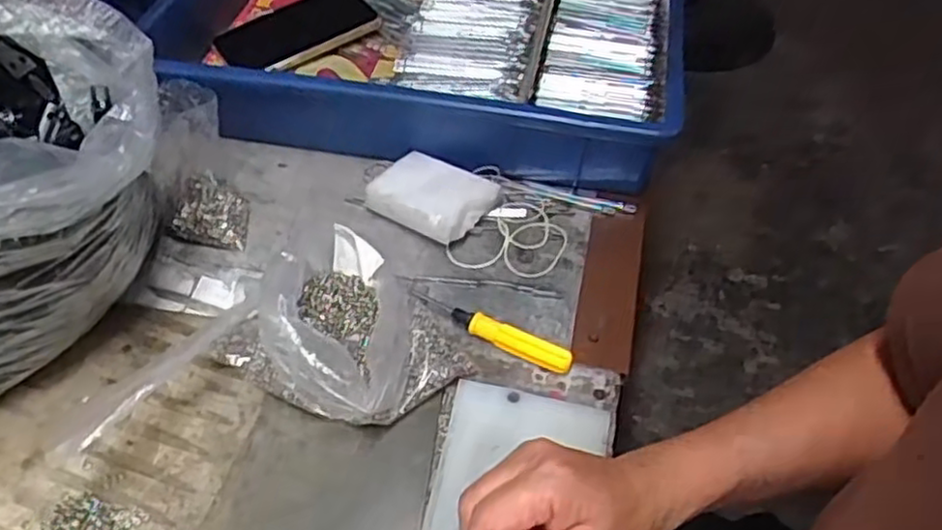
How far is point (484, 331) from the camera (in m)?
0.469
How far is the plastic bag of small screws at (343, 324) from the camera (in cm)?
45.4
